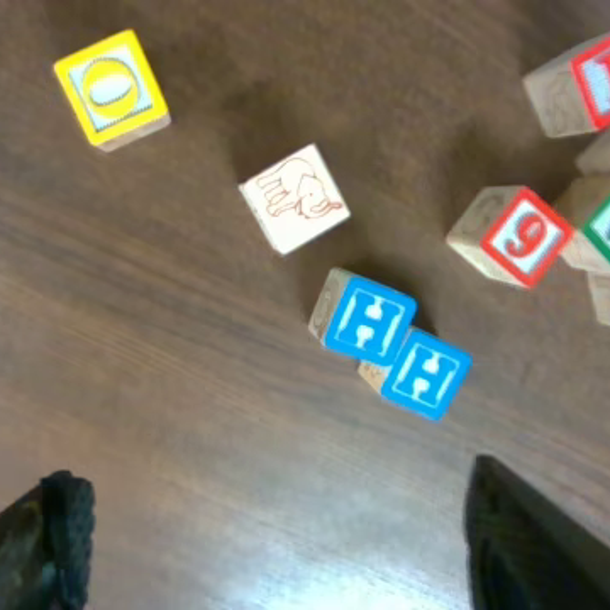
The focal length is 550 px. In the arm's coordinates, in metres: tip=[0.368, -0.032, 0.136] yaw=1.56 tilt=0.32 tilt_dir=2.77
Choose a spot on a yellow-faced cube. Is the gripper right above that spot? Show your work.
Yellow-faced cube: pixel (107, 75)
Where the gripper would land: (218, 329)
Gap right in the image ≈ -0.040 m
Gap up in the image ≈ 0.097 m
Image right, in the arm's axes = (cos(yaw), sin(yaw)) = (cos(1.56), sin(1.56)) = (0.011, 1.000)
Image up, in the arm's axes = (-sin(yaw), cos(yaw)) = (-1.000, 0.011)
Move = gap right × image right + gap up × image up = -0.040 × (0.011, 1.000) + 0.097 × (-1.000, 0.011) = (-0.097, -0.039) m
Target = tip + move = (0.368, -0.032) + (-0.097, -0.039) = (0.271, -0.071) m
Distance to move = √((-0.097)² + (-0.039)²) = 0.105 m
Lined up (within 0.02 m)? 0.105 ≥ 0.02, so no
